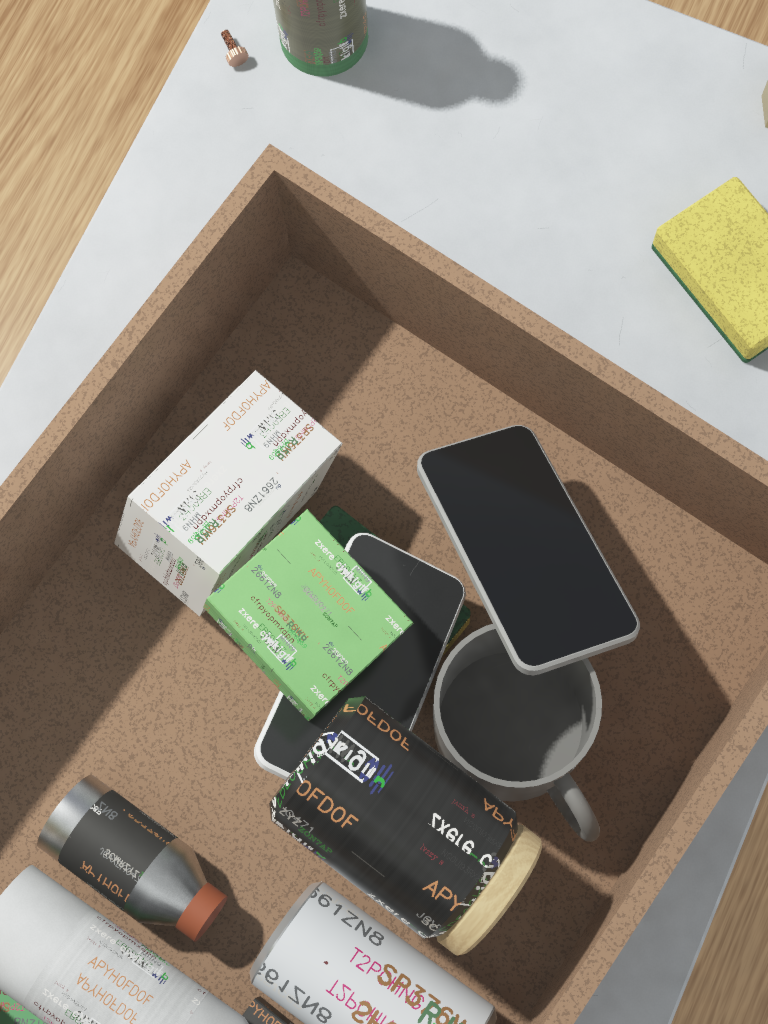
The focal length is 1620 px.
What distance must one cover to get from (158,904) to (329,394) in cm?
32.0

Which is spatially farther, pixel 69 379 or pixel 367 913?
pixel 69 379

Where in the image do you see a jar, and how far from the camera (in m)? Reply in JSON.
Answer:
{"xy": [406, 826], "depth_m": 0.775}

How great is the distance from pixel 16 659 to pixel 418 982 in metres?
0.305

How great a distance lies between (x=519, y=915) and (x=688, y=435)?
0.939 ft

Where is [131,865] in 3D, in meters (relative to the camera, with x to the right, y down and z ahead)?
(-0.137, 0.192, 0.878)

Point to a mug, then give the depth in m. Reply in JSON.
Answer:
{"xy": [518, 725], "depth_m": 0.936}

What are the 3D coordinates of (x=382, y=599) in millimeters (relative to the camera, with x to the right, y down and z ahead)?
(-1, 46, 861)

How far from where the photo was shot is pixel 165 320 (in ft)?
2.944

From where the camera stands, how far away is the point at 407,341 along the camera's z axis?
1.003 metres

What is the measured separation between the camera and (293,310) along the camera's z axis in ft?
3.314

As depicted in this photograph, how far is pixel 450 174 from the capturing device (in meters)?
1.034

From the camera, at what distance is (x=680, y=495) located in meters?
0.951

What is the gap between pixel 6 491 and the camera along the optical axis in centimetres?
86.3

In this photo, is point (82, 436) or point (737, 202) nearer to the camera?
point (82, 436)

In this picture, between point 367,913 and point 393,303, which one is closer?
point 367,913

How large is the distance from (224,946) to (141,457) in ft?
0.964

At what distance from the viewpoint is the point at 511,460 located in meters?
0.915

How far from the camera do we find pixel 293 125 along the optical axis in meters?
1.046
